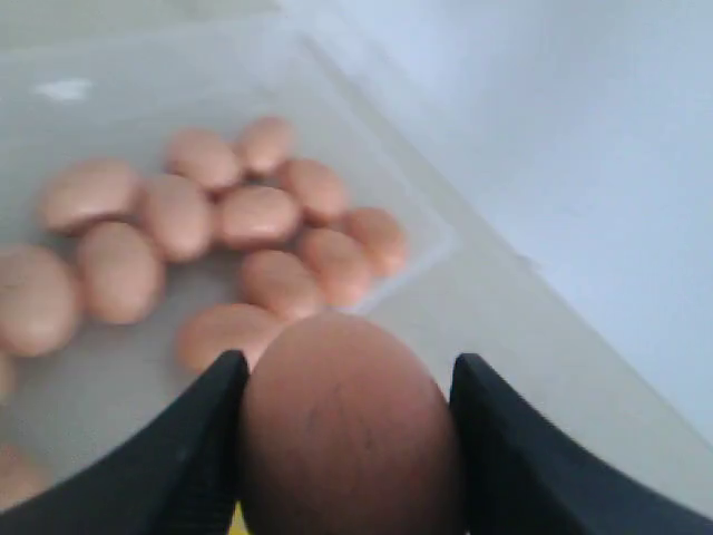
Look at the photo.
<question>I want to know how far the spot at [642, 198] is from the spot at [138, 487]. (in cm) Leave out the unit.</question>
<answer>42.1</answer>
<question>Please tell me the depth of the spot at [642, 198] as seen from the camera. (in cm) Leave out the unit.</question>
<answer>40.9</answer>
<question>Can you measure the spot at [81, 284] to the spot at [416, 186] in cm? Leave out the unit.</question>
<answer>30.8</answer>
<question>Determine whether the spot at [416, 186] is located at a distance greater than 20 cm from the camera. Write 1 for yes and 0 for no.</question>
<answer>1</answer>
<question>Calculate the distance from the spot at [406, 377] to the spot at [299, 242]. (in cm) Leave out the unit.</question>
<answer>27.0</answer>
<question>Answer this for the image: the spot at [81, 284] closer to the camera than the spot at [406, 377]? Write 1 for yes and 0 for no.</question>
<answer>0</answer>
